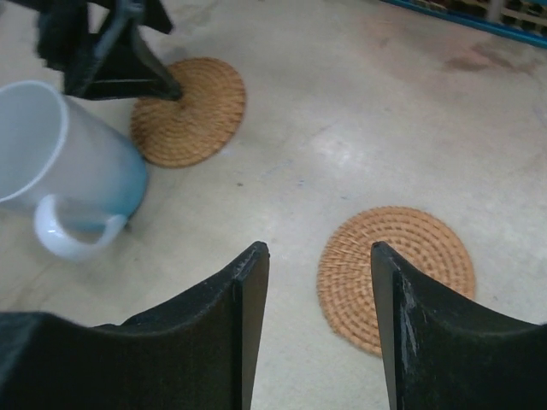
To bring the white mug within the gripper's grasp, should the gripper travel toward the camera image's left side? yes
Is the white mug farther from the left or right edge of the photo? right
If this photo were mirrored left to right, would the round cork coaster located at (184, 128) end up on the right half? yes
